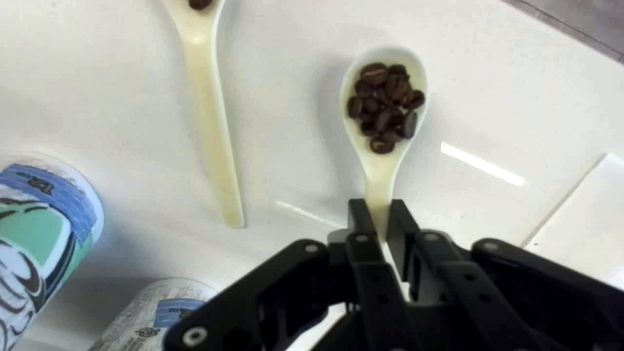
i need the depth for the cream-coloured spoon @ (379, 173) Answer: 16.7 cm.
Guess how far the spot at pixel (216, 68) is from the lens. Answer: 15.3 cm.
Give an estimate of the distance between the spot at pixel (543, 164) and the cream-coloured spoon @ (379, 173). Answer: 8.2 cm.
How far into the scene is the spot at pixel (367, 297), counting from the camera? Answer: 8.9 cm.
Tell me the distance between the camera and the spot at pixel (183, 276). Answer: 20.5 cm.
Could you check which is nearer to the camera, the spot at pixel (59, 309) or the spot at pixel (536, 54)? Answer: The spot at pixel (536, 54).
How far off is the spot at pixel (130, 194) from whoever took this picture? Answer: 18.4 cm.
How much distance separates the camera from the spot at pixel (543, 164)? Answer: 17.4 cm.
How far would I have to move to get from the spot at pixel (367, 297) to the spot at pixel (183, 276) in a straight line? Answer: 14.8 cm.
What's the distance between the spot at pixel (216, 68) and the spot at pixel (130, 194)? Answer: 8.2 cm.
